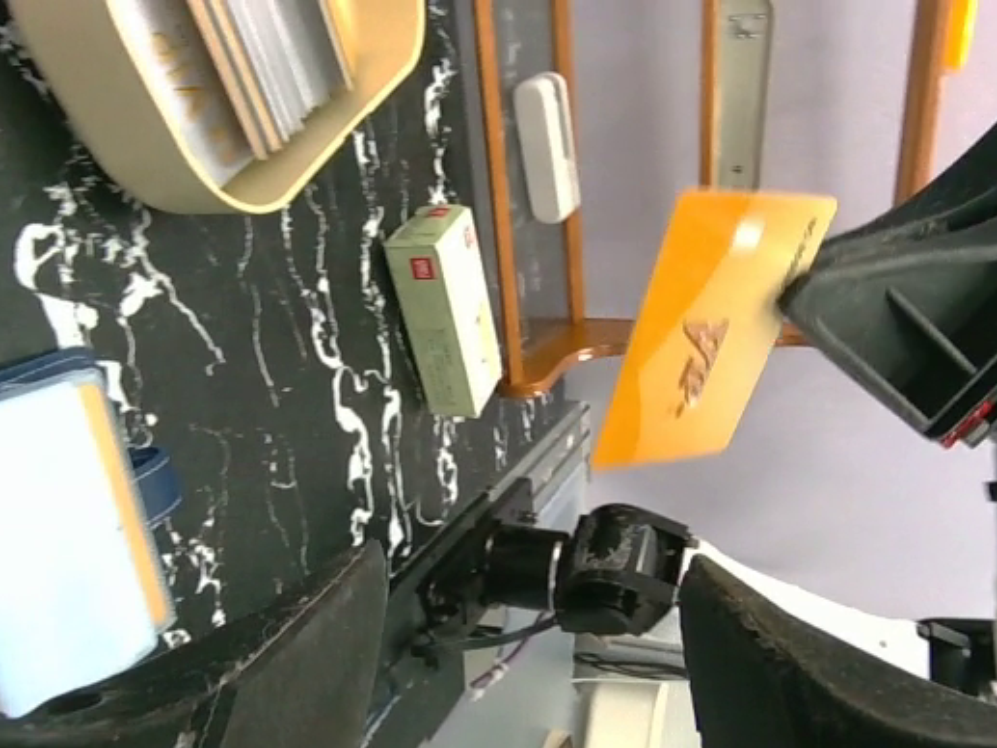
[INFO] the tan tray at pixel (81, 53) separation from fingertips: 0.192 m
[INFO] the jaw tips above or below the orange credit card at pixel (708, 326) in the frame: below
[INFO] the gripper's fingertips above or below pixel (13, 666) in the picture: above
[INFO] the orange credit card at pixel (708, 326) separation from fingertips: 0.094 m
